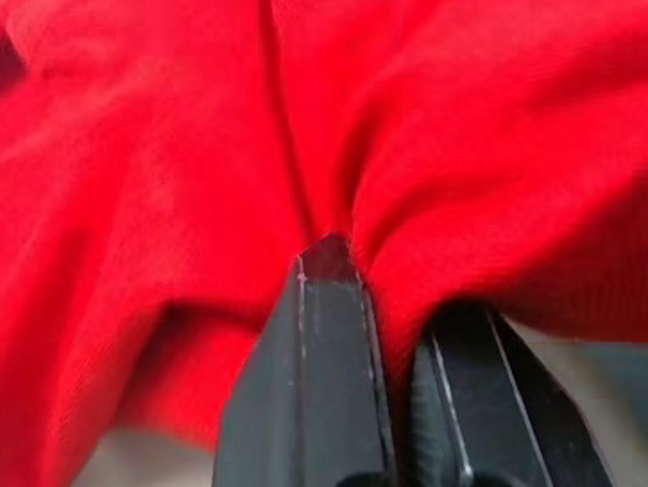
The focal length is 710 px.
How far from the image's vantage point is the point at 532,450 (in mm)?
64

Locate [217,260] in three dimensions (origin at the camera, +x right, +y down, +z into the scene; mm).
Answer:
(-16, 2, 104)

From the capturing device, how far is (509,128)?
73 millimetres

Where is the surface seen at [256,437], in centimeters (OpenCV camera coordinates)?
(-0.6, 1.7, 6.4)

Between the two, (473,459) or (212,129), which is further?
(212,129)

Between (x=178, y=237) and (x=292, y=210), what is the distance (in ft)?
0.06

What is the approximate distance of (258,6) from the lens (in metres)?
0.14

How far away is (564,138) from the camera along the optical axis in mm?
71

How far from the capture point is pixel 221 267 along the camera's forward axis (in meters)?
0.10

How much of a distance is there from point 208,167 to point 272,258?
0.069 feet

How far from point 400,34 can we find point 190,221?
4.2cm

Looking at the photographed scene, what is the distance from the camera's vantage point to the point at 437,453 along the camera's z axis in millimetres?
66

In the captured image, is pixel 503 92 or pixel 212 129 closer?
pixel 503 92

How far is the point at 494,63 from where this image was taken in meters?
0.08

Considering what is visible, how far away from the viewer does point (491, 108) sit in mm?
75

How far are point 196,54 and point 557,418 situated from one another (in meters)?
0.09

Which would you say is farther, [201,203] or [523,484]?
[201,203]

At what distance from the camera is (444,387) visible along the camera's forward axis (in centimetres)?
6.7

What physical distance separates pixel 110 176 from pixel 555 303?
0.09 meters

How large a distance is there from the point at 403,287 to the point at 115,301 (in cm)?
5.7

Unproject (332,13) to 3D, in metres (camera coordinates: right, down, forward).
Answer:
(0.001, -0.039, 0.117)
